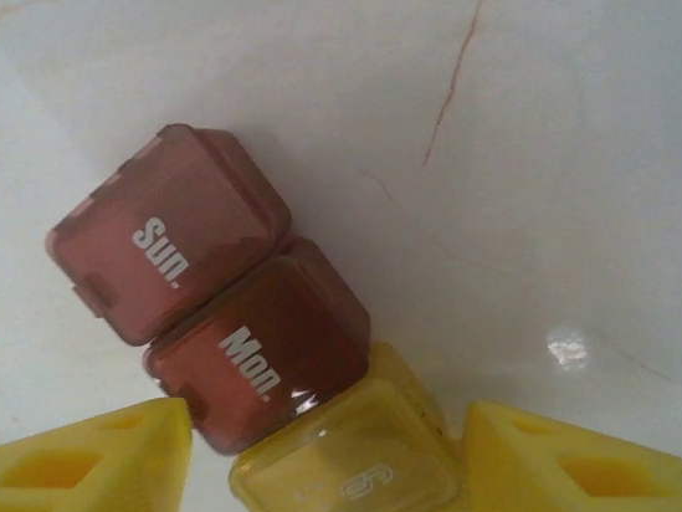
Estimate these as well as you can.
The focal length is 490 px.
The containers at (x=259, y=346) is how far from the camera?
Somewhere near 88 millimeters.

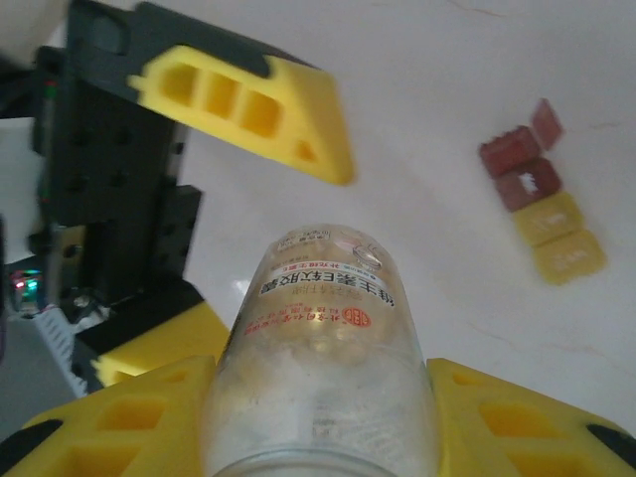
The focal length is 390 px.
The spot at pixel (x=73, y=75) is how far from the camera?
Somewhere near 113 millimeters.

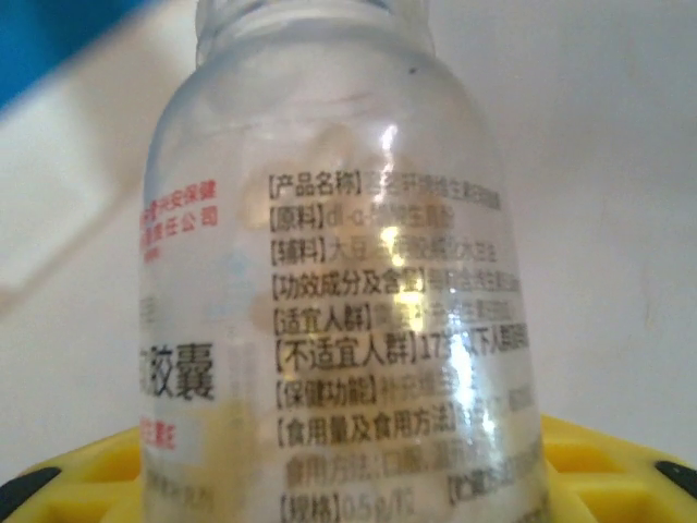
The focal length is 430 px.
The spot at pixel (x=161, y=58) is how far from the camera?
Somewhere near 472 millimeters.

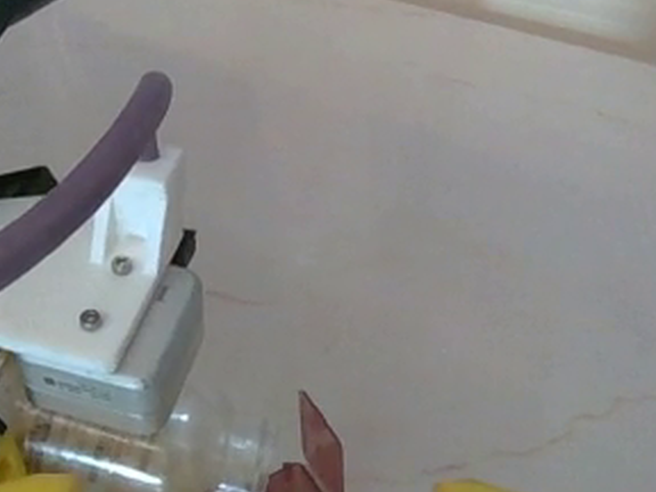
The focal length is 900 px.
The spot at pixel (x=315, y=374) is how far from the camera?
Somewhere near 392 millimeters.

